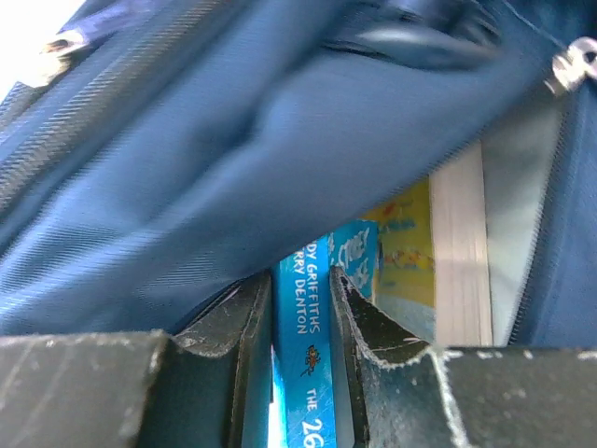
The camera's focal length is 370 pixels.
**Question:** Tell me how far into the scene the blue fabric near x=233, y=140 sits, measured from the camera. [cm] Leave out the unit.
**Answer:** 10.4

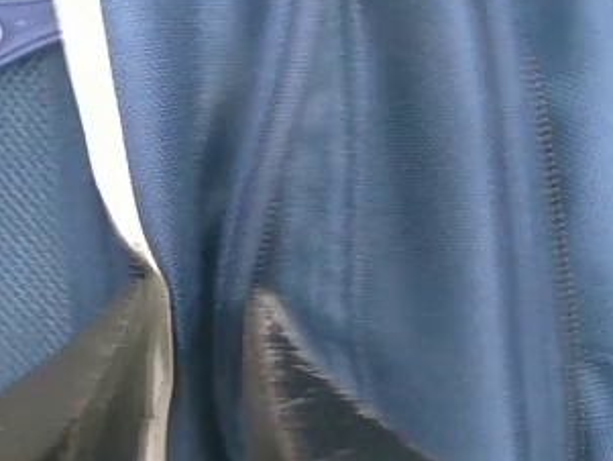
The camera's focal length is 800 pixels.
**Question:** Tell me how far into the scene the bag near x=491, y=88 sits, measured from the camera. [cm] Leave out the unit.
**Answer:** 14.5

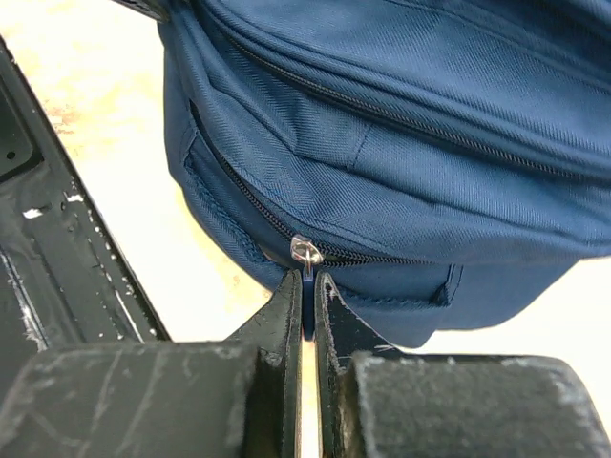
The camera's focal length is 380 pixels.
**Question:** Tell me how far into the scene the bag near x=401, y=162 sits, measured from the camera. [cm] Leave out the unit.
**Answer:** 12.8

